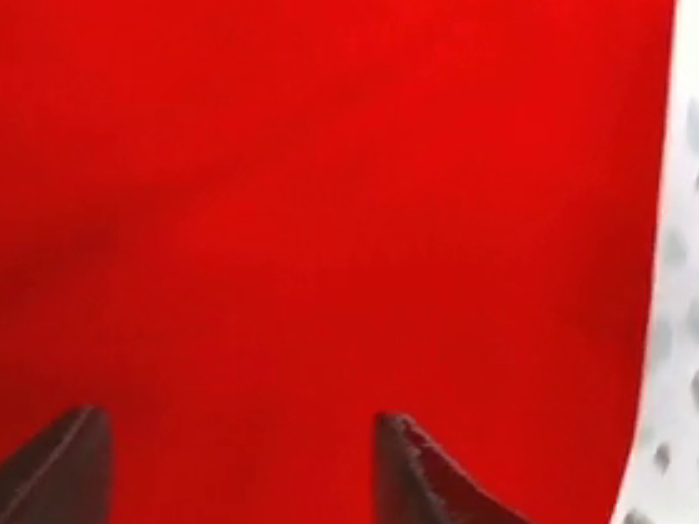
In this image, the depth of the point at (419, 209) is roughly twenty-six centimetres.
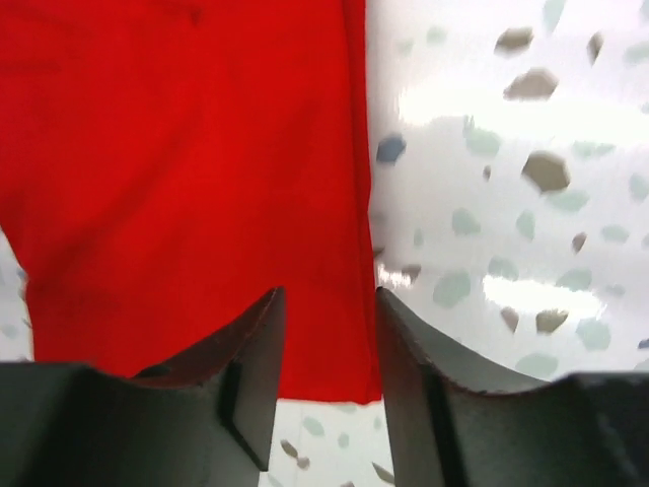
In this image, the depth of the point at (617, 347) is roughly nineteen centimetres.
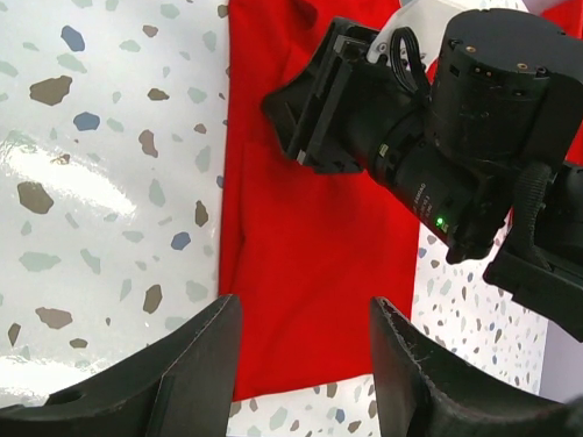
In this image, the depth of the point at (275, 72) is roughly thirty-nine centimetres.
